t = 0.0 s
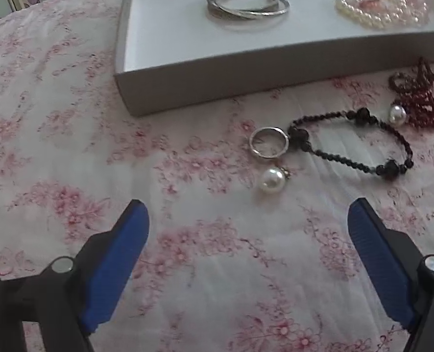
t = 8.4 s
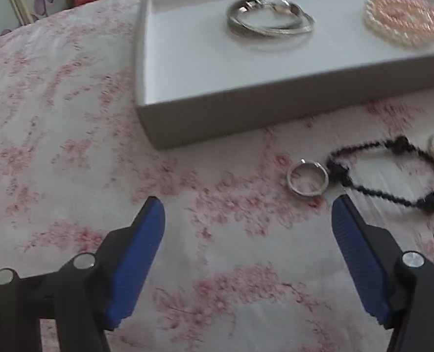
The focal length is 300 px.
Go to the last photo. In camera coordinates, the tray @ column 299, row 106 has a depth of 6in.
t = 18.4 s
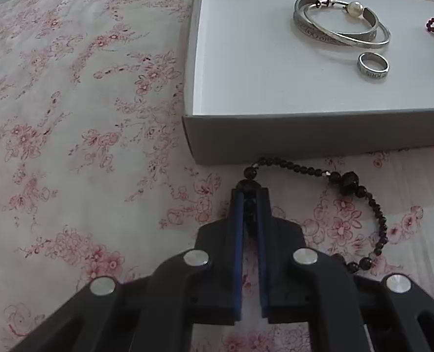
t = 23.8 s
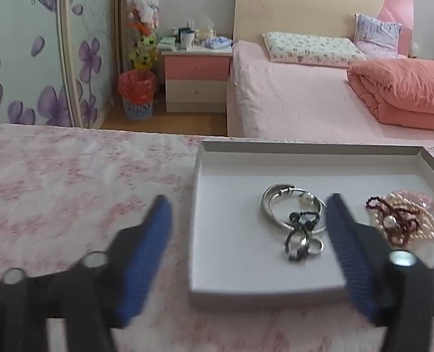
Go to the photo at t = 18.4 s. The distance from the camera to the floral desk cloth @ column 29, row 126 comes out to 7in.
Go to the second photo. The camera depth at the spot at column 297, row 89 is 6in.
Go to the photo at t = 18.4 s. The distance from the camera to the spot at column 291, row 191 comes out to 5in.
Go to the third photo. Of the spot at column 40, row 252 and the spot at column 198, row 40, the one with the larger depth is the spot at column 198, row 40.
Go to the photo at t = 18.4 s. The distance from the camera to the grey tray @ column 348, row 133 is 5in.
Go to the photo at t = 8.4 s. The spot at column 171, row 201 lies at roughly 6in from the camera.
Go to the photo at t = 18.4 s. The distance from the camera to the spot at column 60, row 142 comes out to 6in.
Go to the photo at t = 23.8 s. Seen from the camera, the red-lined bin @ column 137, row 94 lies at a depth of 74in.
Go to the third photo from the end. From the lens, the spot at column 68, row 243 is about 6in away.
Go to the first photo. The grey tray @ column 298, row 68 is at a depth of 7in.
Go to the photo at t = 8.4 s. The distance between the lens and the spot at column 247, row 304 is 5in.
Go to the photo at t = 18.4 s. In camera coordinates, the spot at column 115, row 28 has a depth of 9in.
